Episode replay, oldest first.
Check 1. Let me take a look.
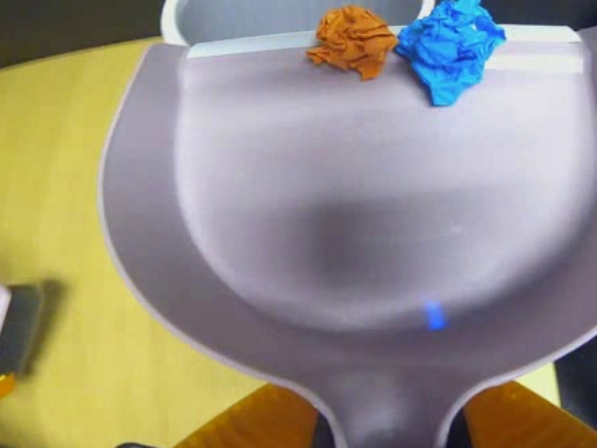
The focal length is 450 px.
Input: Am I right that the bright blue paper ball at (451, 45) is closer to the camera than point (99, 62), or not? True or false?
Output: true
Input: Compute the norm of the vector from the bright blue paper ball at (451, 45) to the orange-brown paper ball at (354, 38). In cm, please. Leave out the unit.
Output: 4.1
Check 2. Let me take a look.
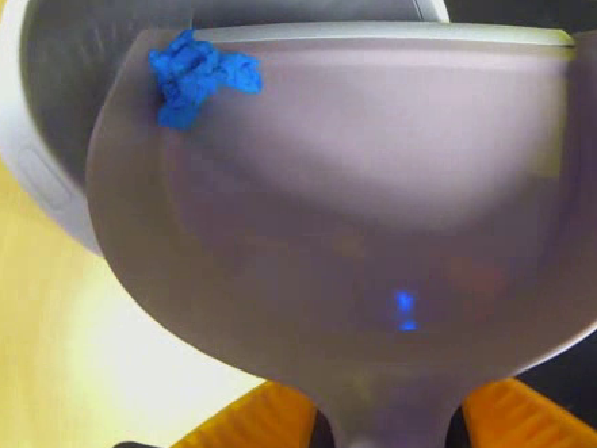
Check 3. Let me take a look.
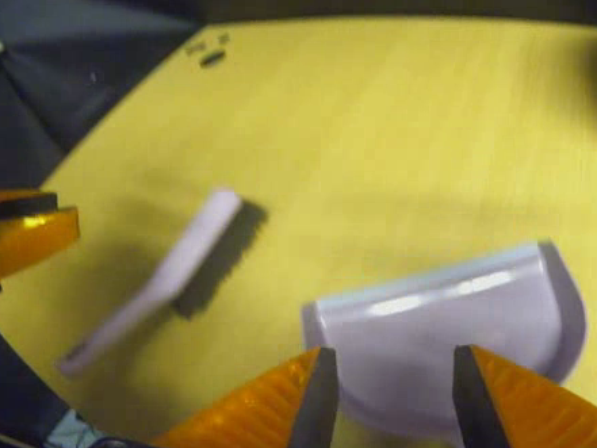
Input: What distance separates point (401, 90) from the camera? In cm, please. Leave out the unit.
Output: 49.7
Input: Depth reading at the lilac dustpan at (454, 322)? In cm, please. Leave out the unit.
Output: 31.0
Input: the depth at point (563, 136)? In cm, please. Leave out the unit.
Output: 37.4
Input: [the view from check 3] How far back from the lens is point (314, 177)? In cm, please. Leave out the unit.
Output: 45.8
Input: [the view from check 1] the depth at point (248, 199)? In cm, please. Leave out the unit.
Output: 17.7
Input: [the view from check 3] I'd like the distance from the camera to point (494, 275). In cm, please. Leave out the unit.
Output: 31.5
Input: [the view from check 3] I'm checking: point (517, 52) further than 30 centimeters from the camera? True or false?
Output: true
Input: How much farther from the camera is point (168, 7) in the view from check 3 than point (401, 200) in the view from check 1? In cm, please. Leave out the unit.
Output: 52.9
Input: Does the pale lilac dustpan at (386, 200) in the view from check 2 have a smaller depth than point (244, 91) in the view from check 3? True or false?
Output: true
